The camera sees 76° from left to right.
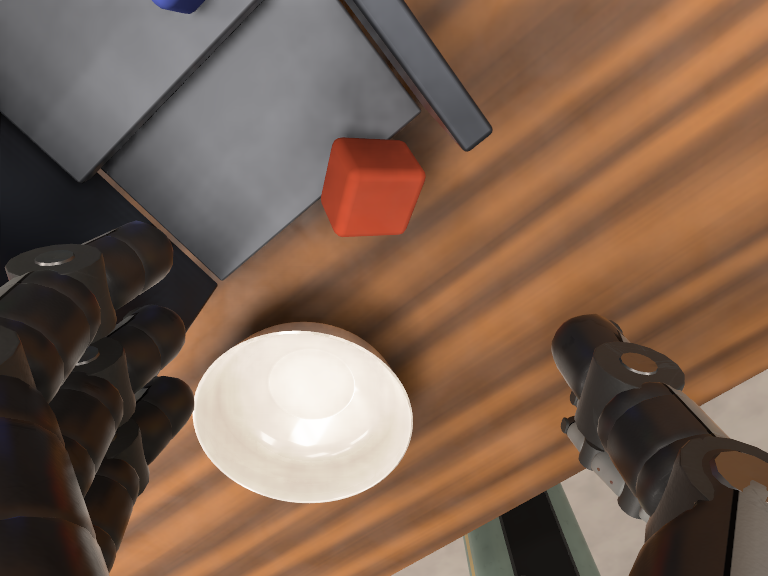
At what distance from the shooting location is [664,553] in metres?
0.07

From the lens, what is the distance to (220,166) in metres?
0.31

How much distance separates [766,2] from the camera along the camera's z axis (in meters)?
0.30

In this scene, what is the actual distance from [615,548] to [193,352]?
193.7 centimetres

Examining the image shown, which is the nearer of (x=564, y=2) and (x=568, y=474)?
(x=564, y=2)

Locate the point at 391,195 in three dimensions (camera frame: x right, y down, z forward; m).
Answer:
(0.004, -0.054, 0.288)

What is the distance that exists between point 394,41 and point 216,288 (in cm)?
26.8

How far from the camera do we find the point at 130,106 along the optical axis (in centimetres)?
26.9

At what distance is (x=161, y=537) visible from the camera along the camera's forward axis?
489 millimetres

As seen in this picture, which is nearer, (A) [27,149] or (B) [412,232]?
(A) [27,149]

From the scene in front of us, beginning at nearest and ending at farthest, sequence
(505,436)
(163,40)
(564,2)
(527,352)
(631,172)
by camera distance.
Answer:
(163,40) < (564,2) < (631,172) < (527,352) < (505,436)

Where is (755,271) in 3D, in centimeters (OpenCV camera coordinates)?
(28.2, -1.3, 37.3)

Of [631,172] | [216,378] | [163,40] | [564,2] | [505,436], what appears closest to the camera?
[163,40]

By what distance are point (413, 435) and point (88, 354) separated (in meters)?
0.36

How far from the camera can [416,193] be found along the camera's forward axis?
295 millimetres

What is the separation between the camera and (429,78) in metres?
0.15

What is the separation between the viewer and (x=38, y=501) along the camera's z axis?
49 mm

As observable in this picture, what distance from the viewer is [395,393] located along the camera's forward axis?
0.38m

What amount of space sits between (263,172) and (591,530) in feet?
6.23

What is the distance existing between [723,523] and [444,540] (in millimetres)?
477

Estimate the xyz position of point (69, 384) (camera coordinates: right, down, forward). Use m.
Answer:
(-0.062, 0.019, 0.097)

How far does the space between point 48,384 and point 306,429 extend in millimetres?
359

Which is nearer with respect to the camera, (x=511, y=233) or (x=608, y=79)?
(x=608, y=79)
